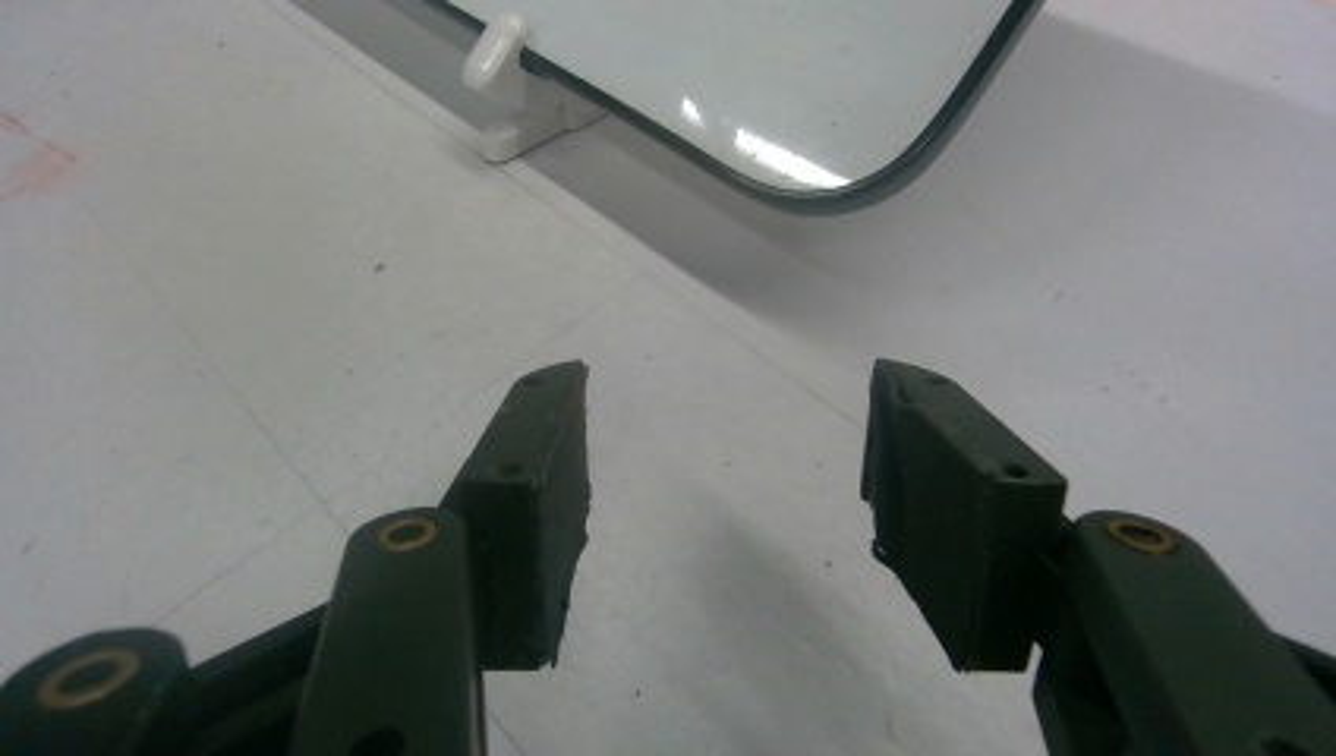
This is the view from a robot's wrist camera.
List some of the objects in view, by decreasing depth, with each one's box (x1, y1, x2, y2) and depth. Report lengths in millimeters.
1. white plastic holder: [463, 13, 605, 164]; 200 mm
2. glass panel: [454, 0, 1037, 198]; 149 mm

